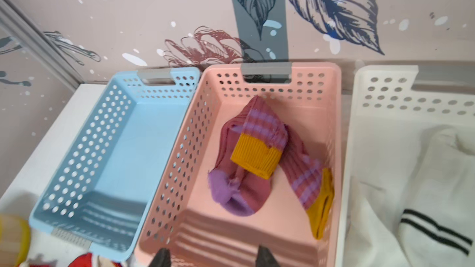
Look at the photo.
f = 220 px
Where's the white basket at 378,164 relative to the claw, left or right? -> right
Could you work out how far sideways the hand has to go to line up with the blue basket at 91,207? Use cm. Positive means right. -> -22.5
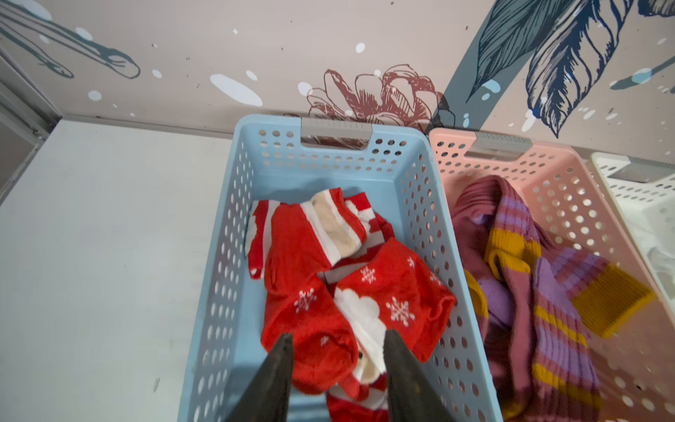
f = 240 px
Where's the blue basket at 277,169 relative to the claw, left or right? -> left
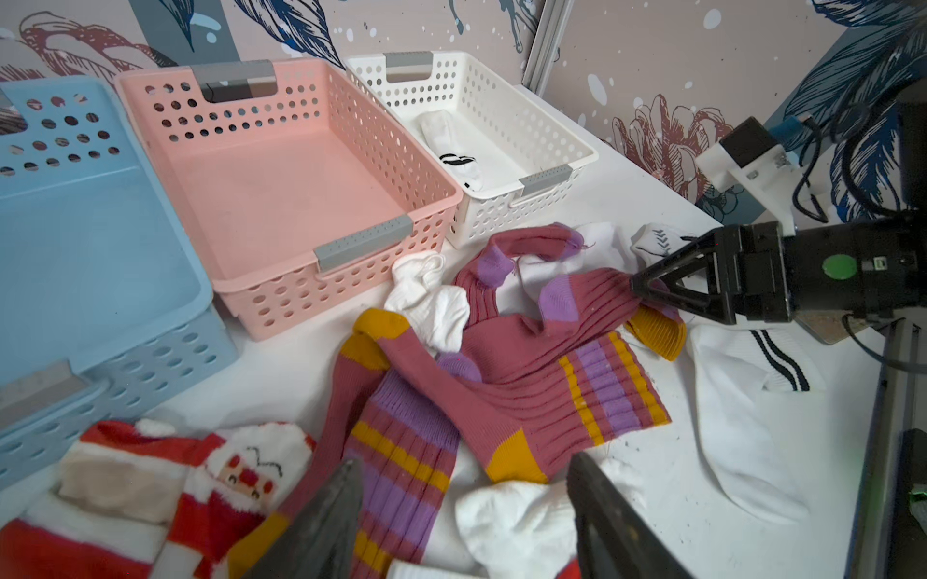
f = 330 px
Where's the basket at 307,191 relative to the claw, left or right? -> left
